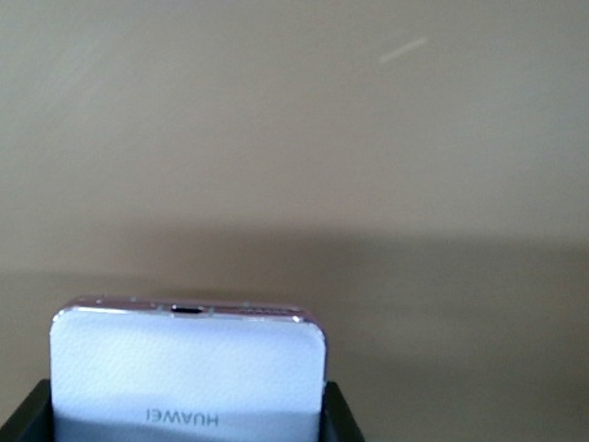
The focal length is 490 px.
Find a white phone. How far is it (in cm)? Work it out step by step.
Position in the image: (189, 402)
Endpoints: (54, 409), (320, 409)
Apparent size = 320 − 54 = 266 px
Real size ≈ 7.3 cm
Depth = focal length × real size ÷ apparent size = 490 × 7.3 ÷ 266 = 13.4 cm
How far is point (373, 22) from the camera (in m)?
0.197
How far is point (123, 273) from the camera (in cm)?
20.7
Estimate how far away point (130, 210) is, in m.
0.203
